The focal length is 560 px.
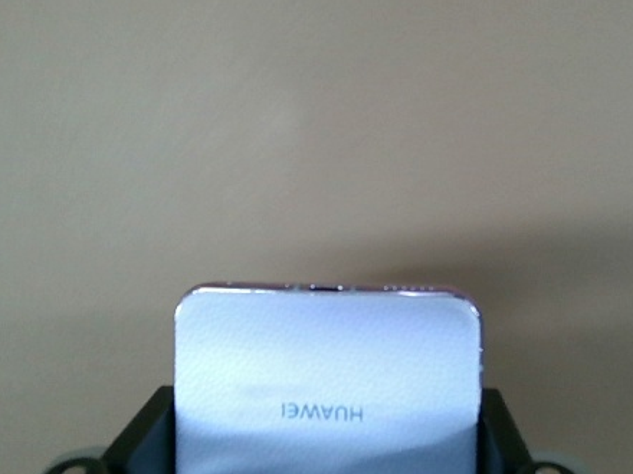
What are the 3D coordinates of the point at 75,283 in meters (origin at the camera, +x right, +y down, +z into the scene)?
(-0.116, 0.022, 0.282)

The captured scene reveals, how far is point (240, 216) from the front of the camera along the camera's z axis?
27.2 centimetres

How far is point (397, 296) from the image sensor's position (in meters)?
0.136

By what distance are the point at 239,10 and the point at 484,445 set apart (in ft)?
0.717

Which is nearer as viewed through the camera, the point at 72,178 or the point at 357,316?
the point at 357,316

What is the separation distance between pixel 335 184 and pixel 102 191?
0.112m

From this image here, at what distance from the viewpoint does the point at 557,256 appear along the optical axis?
0.849 ft

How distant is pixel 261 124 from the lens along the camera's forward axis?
0.875 feet

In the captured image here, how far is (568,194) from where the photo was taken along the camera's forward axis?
0.256 metres

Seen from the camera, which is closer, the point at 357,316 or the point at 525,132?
the point at 357,316

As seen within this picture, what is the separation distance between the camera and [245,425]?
0.459 feet

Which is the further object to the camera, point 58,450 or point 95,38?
point 58,450

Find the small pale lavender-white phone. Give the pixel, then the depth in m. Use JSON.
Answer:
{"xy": [325, 414], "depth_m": 0.138}

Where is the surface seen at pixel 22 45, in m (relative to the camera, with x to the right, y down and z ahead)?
(-0.140, -0.092, 0.274)

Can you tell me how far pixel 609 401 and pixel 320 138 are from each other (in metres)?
0.190

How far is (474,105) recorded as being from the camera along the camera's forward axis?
256mm

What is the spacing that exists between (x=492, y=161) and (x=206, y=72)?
0.143 meters

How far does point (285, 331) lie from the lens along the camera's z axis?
0.138 m
